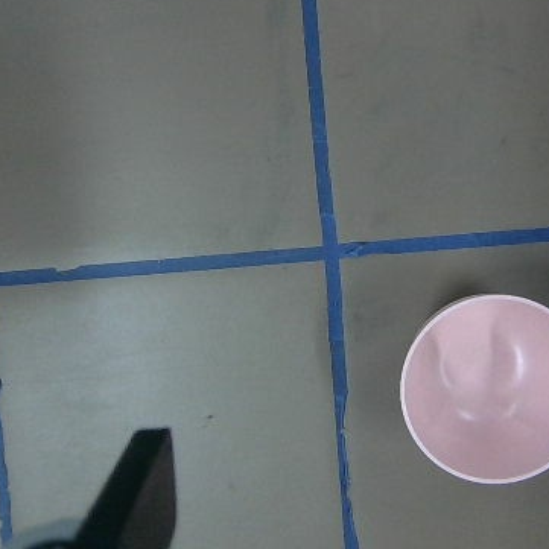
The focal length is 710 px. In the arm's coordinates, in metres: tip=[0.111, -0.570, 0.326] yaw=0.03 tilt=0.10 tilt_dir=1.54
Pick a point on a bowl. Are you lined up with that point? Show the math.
Bowl: at (496, 382)
Spot straight below the gripper: (351, 268)
Gap right in the picture ≈ 0.098 m
Gap up in the picture ≈ -0.081 m
Picture right, in the arm's axes = (cos(yaw), sin(yaw)) = (cos(0.03), sin(0.03)) = (1.000, 0.030)
Picture up, in the arm's axes = (-sin(yaw), cos(yaw)) = (-0.030, 1.000)
Move = gap right * picture right + gap up * picture up = 0.098 * (1.000, 0.030) + (-0.081) * (-0.030, 1.000) = (0.100, -0.078) m
New position = tip + move = (0.111, -0.570) + (0.100, -0.078) = (0.211, -0.648) m
Length of the move = sqrt(0.100^2 + (-0.078)^2) = 0.127 m
Lined up (within 0.02 m)? 0.127 >= 0.02, so no
